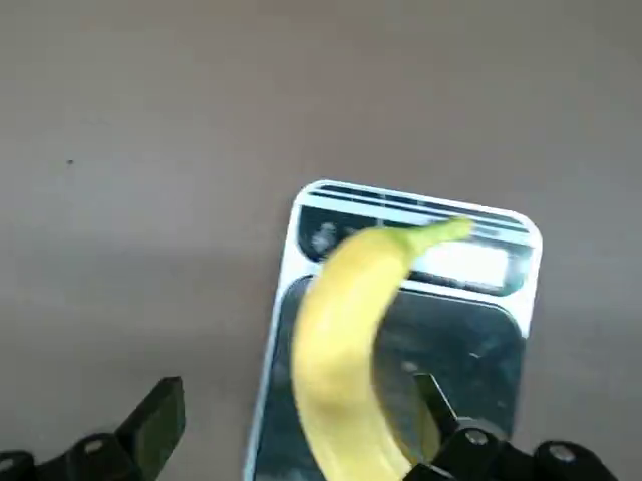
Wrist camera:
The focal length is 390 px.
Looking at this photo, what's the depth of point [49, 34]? Maybe 0.291 metres.
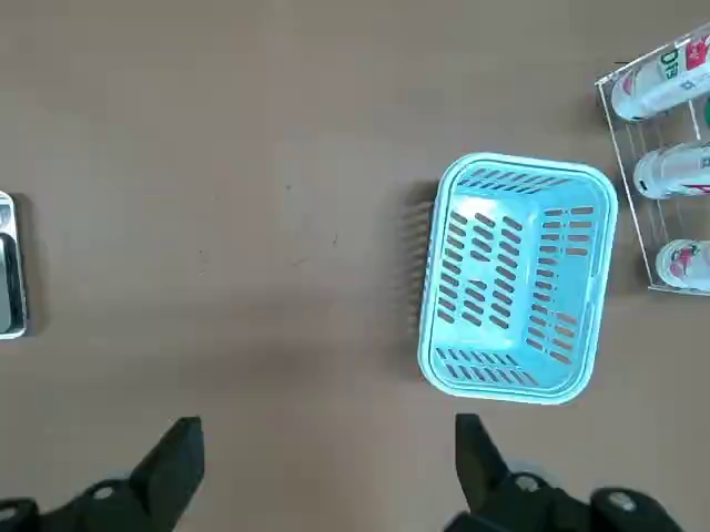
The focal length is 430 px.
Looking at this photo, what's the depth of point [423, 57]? Maybe 0.603 metres.
